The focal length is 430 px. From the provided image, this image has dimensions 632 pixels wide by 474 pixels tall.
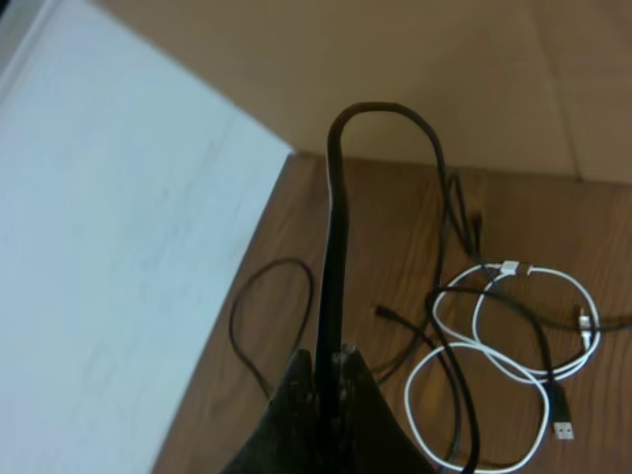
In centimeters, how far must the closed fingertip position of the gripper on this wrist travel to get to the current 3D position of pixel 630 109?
32.1

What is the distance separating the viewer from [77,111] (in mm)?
445

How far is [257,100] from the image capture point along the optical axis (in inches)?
21.14

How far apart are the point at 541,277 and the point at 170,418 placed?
514 mm

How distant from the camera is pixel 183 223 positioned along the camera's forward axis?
56.2 centimetres

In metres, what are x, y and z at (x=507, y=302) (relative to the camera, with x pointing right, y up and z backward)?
(0.186, -0.063, -0.414)

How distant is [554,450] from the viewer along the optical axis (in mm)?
349

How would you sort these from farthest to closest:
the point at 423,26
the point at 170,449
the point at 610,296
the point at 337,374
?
the point at 170,449 > the point at 610,296 > the point at 423,26 > the point at 337,374

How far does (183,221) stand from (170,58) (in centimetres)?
20.0

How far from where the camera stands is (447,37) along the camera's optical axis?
29.3 cm

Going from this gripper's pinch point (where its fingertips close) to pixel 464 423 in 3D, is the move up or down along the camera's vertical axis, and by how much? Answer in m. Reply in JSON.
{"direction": "down", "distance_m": 0.138}

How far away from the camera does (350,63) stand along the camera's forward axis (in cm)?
37.4

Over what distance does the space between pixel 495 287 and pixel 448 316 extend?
5.5 cm

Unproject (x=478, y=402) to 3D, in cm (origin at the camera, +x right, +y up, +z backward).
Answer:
(15.1, -15.3, -39.5)

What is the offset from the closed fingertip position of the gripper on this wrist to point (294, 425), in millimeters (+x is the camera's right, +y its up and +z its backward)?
(-3, 7, 34)

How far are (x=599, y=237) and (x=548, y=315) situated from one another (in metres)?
0.086

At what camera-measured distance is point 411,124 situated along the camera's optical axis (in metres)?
0.441

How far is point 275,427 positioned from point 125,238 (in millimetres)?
500

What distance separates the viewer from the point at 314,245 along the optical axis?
0.580 meters

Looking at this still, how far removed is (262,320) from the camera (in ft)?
1.900

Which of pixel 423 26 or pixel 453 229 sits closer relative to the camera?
pixel 423 26

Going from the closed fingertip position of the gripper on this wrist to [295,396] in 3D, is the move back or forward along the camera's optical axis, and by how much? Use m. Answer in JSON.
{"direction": "back", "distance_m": 0.025}

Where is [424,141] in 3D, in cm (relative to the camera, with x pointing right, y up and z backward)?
(11.9, 10.5, -46.9)

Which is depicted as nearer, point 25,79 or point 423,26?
point 423,26

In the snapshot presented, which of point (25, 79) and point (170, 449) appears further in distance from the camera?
point (170, 449)

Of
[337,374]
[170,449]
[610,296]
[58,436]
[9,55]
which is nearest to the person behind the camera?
[337,374]

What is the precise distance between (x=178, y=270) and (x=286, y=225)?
0.162 m
